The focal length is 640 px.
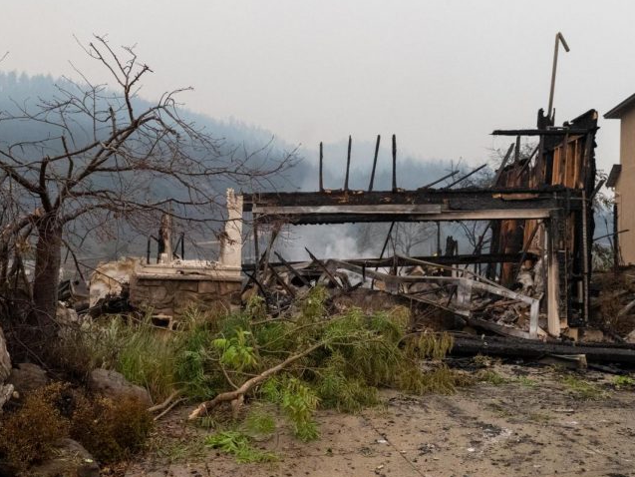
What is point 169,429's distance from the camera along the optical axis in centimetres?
612

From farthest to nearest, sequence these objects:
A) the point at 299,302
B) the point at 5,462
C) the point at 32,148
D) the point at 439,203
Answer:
the point at 439,203
the point at 299,302
the point at 32,148
the point at 5,462

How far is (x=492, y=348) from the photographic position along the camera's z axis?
421 inches

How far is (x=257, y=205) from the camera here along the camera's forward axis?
11.8 m

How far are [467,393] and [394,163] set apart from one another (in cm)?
506

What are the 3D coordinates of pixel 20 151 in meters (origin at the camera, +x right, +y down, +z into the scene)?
(-3.20, -0.94, 6.86)

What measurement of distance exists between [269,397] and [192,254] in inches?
642

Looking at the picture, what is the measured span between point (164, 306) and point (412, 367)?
424cm

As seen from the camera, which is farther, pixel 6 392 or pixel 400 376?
pixel 400 376

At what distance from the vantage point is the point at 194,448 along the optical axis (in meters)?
5.56

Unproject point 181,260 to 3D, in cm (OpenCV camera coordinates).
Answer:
(-248, 41, 1165)

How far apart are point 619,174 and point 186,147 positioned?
20.4m

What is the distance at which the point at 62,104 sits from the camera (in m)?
6.44

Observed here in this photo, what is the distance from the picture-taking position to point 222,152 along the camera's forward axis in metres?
7.44

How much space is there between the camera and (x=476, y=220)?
41.3 ft

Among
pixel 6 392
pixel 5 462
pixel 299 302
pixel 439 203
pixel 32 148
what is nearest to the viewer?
pixel 5 462

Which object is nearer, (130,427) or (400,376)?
(130,427)

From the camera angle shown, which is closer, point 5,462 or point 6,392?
point 5,462

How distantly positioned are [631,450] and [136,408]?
4.32 m

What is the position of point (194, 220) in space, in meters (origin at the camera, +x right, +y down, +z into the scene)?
(-1.31, -0.20, 6.82)

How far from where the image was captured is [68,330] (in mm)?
7069

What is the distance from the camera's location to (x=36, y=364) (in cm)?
642

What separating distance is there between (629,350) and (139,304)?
801cm
